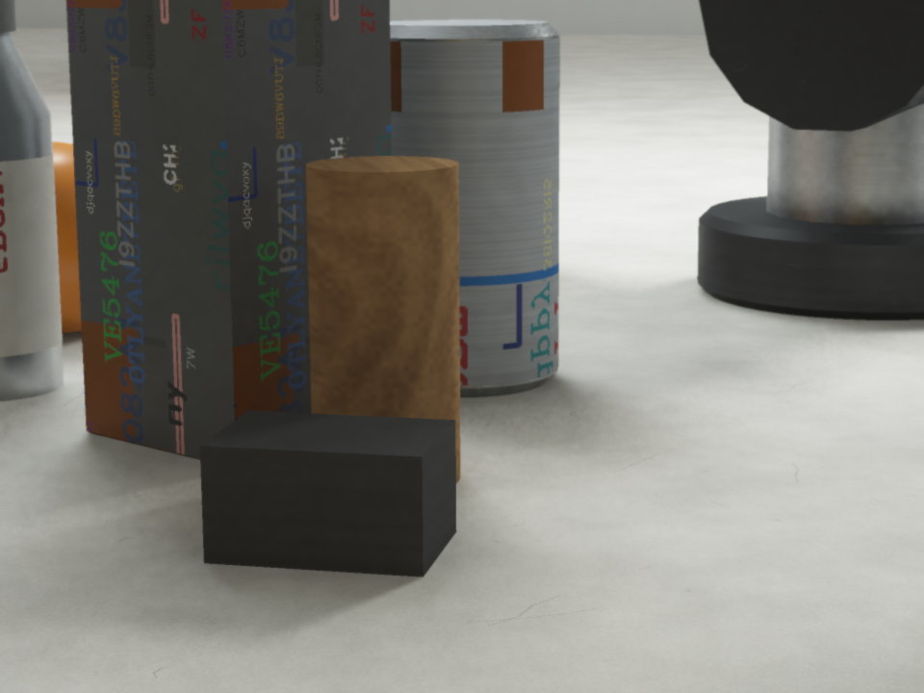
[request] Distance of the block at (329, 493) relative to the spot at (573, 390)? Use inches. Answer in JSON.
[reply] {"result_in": 8.1}
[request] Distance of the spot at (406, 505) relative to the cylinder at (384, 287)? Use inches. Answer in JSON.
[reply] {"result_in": 3.1}
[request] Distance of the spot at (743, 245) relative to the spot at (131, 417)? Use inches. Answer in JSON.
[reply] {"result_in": 12.1}
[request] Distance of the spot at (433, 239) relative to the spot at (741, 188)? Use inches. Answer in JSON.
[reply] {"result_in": 28.4}
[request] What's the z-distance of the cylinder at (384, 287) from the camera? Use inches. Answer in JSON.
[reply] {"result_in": 19.8}
